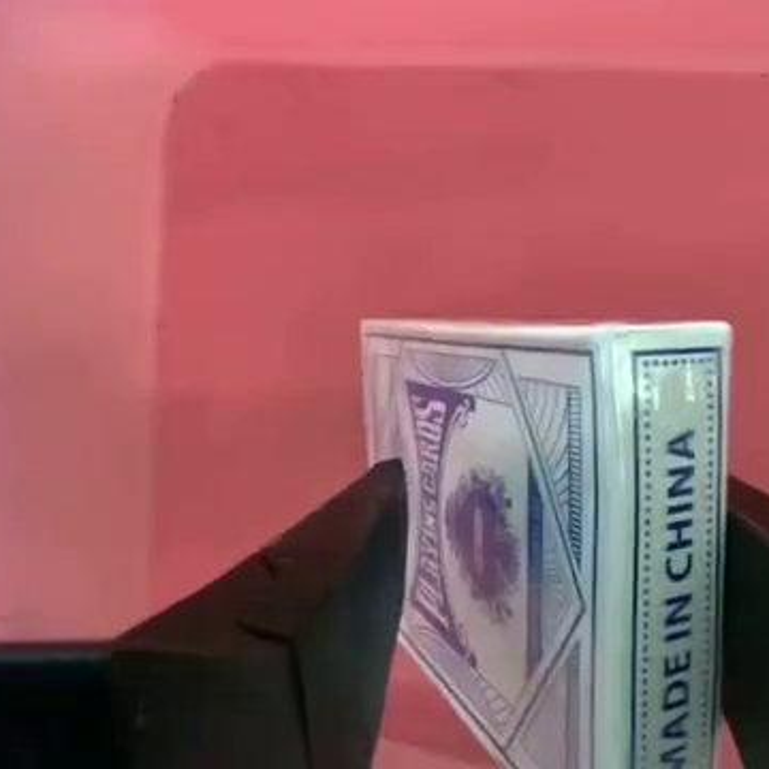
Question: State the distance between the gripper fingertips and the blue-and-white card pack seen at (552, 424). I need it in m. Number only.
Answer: 0.025

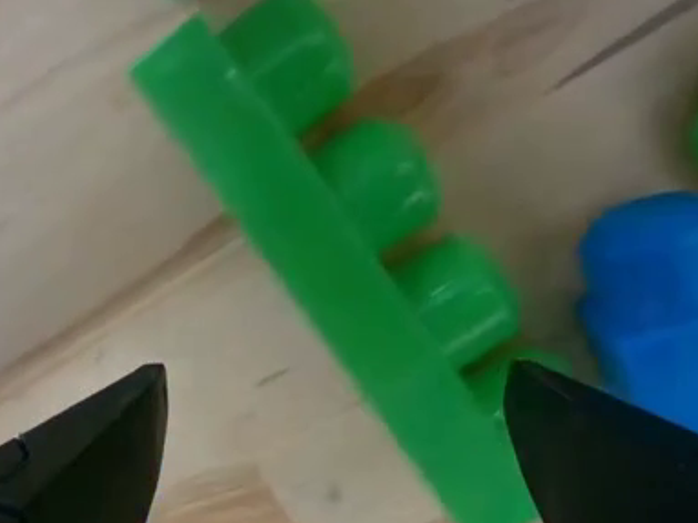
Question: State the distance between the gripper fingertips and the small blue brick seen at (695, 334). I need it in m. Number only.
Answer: 0.070

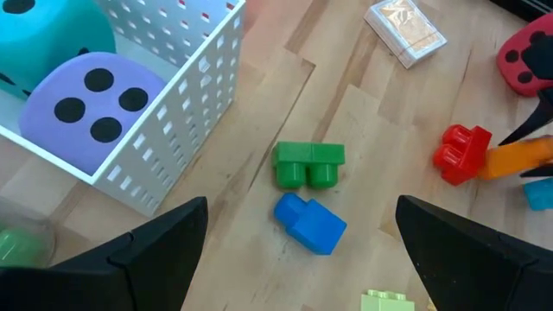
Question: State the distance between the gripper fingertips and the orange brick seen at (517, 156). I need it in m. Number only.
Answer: 0.310

